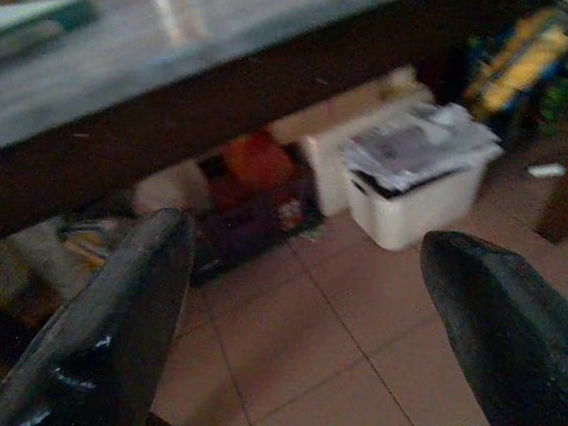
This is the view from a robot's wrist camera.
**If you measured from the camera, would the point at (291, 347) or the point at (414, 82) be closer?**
point at (291, 347)

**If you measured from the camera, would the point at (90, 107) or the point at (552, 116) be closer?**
point at (90, 107)

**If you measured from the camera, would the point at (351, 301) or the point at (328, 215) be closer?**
point at (351, 301)

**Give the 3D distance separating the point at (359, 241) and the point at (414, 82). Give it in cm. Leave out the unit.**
47.3

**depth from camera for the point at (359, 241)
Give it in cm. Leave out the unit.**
100.9

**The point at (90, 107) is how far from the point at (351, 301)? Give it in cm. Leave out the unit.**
78.6

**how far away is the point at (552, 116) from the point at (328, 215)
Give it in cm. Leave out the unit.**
72.3

